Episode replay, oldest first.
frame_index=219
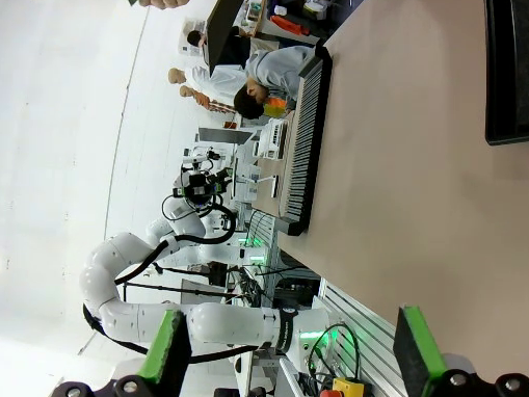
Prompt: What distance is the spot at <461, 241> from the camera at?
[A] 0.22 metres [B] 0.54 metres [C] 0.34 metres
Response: C

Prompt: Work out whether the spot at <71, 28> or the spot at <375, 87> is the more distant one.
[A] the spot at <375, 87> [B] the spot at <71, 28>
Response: B

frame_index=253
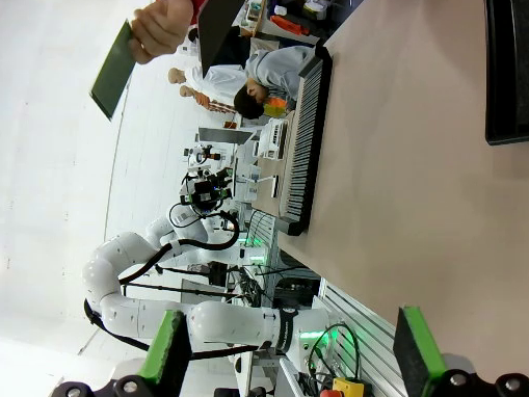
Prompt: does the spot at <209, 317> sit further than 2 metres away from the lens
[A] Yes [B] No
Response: B

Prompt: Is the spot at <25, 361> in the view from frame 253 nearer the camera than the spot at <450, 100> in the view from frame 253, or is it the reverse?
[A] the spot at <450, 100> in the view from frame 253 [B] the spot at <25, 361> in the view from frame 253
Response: A

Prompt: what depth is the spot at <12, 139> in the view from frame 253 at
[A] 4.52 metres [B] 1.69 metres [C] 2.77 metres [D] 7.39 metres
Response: A

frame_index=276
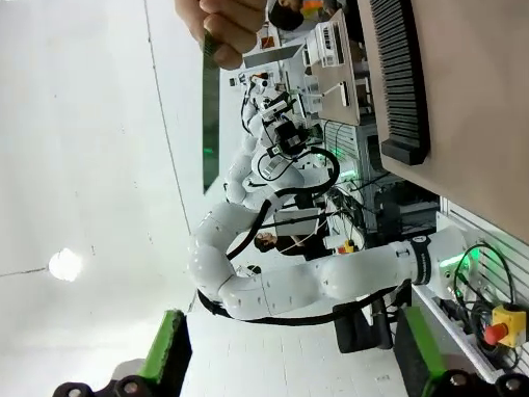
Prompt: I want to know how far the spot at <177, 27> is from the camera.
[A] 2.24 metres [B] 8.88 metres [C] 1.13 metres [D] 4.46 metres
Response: D

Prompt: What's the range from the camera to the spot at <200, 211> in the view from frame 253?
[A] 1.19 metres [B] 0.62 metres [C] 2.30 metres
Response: A

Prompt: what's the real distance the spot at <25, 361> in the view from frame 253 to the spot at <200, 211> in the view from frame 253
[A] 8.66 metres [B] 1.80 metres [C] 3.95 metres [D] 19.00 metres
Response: C

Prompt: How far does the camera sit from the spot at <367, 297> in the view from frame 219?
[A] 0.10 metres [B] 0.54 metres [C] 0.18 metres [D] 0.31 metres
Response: B

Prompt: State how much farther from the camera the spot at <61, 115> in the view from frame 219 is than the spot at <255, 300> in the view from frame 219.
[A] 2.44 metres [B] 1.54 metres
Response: A

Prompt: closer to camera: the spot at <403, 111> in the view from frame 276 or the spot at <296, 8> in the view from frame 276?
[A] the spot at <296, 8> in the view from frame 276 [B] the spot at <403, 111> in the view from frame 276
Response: B

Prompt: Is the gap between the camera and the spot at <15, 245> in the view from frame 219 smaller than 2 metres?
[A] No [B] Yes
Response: A

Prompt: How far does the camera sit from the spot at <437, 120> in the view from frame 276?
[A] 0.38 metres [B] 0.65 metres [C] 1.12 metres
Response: B

